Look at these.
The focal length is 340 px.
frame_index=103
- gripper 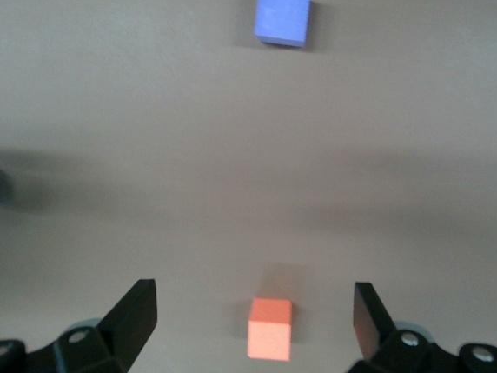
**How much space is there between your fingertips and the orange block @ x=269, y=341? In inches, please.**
The gap is 15.3 in.

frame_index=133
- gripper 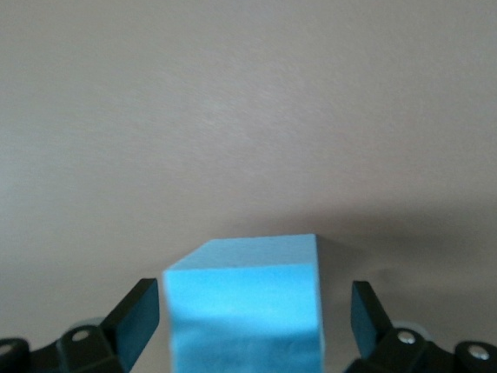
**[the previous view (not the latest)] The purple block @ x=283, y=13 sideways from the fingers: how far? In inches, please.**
0.7 in right, roughly.

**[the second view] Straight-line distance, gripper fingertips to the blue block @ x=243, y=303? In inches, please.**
The blue block @ x=243, y=303 is 1.6 in away.

